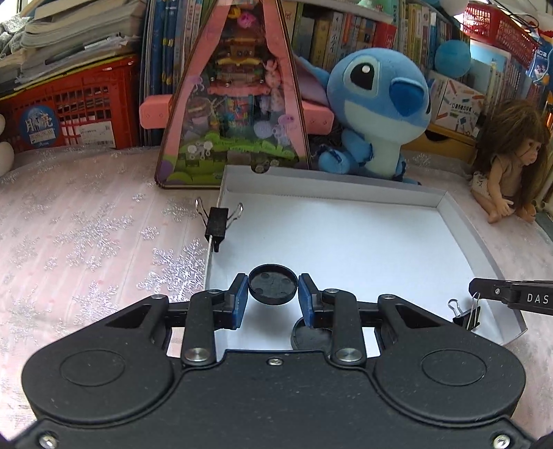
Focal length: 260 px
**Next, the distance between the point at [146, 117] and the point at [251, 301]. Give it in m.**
0.233

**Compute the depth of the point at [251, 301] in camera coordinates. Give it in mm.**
185

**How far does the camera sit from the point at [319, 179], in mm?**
282

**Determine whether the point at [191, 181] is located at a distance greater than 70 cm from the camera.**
no

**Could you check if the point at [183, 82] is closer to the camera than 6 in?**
no

